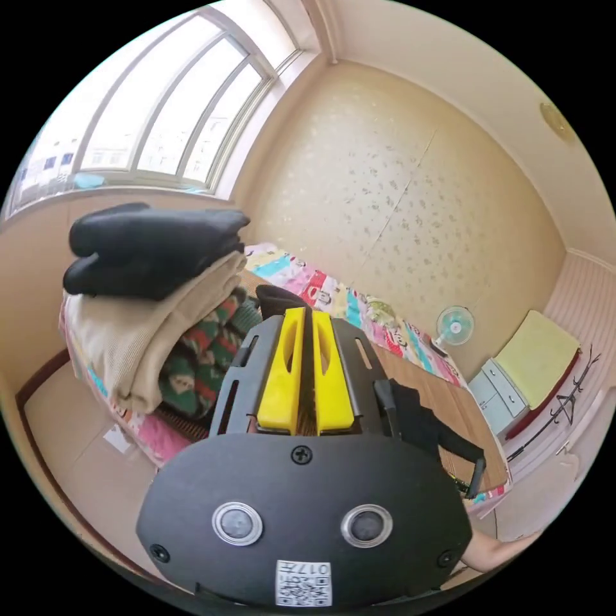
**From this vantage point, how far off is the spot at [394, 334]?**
1.59 m

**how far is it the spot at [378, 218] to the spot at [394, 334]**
1.27 m

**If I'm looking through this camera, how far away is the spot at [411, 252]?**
1.82 m

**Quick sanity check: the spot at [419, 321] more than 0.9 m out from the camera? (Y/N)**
Y

